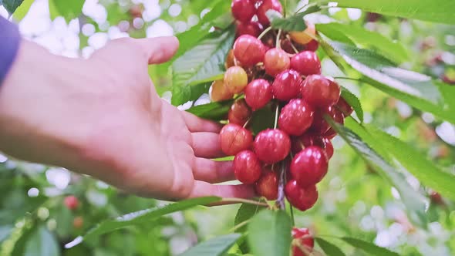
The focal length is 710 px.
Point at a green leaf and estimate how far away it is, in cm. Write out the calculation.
Position in the image: (140, 218)
Endpoints: (65, 246), (220, 198)
Span in the image = sqrt((220 - 65)**2 + (246 - 198)**2) = 162 px
Real span ~ 9.1 cm
Distance from the camera = focal length * real span / span in the image = 710 * 9.1 / 162 = 39.9 cm
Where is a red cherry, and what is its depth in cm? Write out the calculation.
Position in the image: (309, 166)
Endpoints: (298, 184), (321, 148)
Span in the image = sqrt((321 - 298)**2 + (184 - 148)**2) = 43 px
Real span ~ 2.5 cm
Distance from the camera = focal length * real span / span in the image = 710 * 2.5 / 43 = 41.3 cm
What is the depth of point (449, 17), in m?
0.426
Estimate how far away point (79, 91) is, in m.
0.391
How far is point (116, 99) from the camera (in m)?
0.409
